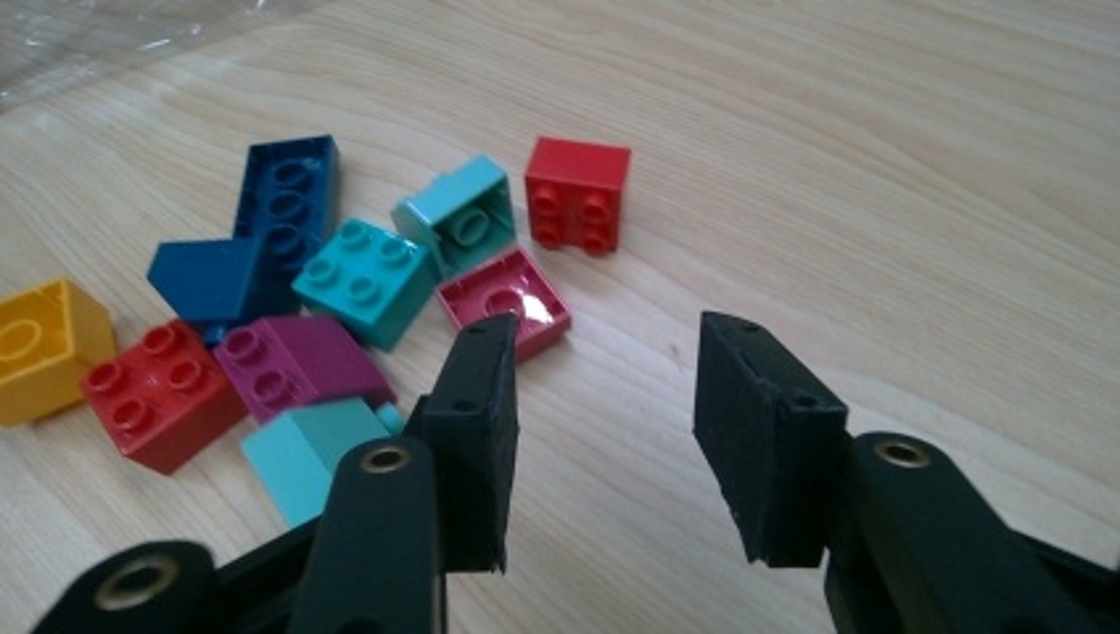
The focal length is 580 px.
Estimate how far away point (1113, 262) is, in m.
0.195
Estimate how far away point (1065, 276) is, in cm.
19.2
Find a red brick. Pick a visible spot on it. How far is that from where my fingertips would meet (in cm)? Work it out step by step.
Where the fingertips would meet: pixel (604, 350), depth ≈ 11.2 cm
Red brick: pixel (579, 194), depth ≈ 18.1 cm
Ahead = object depth − fingertip depth = 18.1 − 11.2 = 6.9 cm
Right of the fingertips ≈ -0.2 cm
Down from the fingertips ≈ -4.5 cm
Straight-line distance = √(ahead² + right² + down²) = √(6.9² + (-0.2)² + (-4.5)²) = 8.2 cm
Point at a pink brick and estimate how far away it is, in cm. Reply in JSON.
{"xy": [508, 299], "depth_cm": 18.3}
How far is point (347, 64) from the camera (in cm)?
26.3
